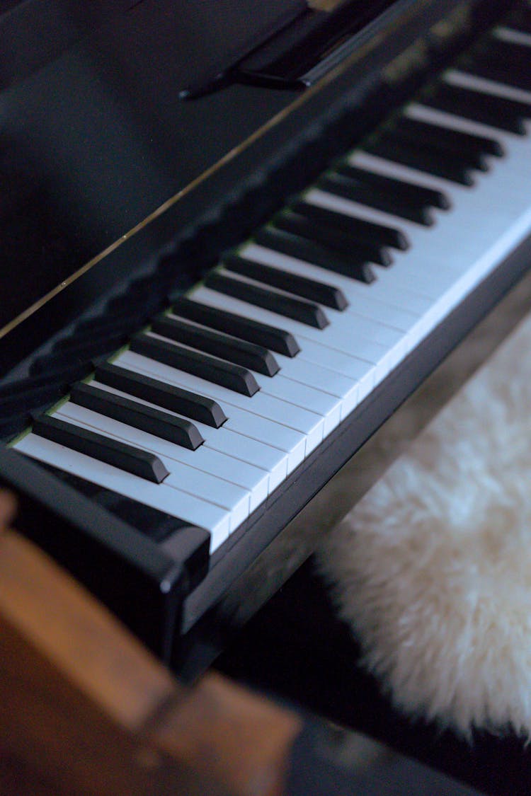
Along its longest axis, how long is the white piano key near <132, 486> (m)?
0.140 metres
